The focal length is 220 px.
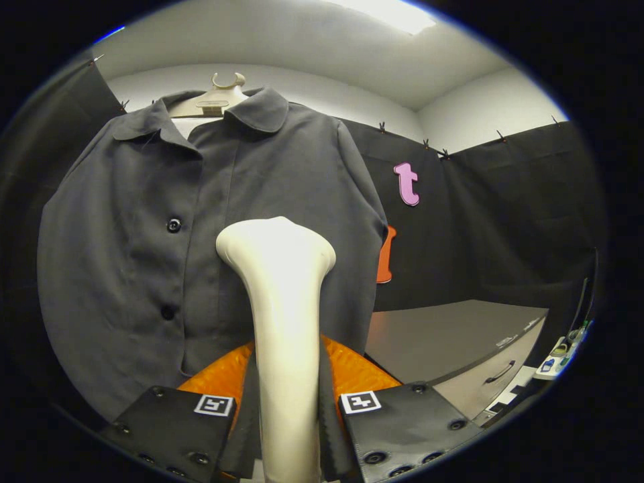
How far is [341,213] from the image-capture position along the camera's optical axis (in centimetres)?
25.1

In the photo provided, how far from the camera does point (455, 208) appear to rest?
1.307 meters

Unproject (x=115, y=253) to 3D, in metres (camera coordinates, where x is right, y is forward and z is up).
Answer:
(-0.211, 0.152, -0.012)

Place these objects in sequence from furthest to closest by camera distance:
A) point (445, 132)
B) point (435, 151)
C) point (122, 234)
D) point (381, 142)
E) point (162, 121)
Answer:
point (445, 132), point (435, 151), point (381, 142), point (162, 121), point (122, 234)

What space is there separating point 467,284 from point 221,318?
141.8 cm

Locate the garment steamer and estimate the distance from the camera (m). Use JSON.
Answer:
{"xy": [278, 322], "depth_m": 0.112}

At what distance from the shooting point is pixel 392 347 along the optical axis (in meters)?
0.282

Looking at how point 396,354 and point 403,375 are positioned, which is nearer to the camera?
point 403,375

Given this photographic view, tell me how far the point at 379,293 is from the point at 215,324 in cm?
99.5

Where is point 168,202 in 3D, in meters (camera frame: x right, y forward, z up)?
(-0.157, 0.185, 0.049)

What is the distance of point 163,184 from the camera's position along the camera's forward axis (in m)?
0.185

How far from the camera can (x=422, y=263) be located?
1.170 meters

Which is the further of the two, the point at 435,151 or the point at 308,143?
the point at 435,151

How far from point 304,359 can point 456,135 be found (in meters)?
2.602

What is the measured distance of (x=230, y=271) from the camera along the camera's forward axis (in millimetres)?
197

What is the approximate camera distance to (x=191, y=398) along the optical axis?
5.1cm

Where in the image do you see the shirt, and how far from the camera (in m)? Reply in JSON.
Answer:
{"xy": [203, 241], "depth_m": 0.192}

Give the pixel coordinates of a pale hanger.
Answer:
(220, 97)

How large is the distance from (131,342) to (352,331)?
0.239 metres

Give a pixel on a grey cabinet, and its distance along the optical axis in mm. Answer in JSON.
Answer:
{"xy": [458, 349], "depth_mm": 256}

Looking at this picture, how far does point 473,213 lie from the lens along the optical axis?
3.890ft
